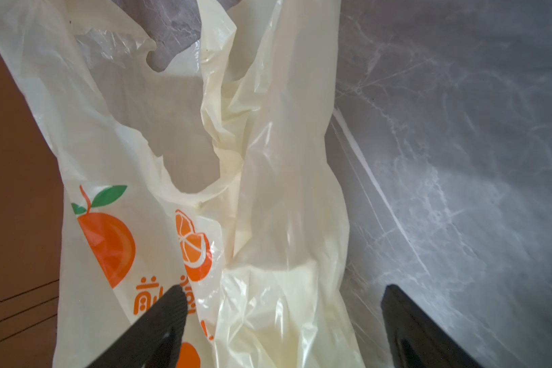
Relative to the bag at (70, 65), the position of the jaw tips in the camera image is lower.
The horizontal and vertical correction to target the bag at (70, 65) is 17.4 cm left and 7.3 cm up.
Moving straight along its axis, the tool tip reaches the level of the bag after 14.1 cm.
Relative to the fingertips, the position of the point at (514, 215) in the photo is higher.
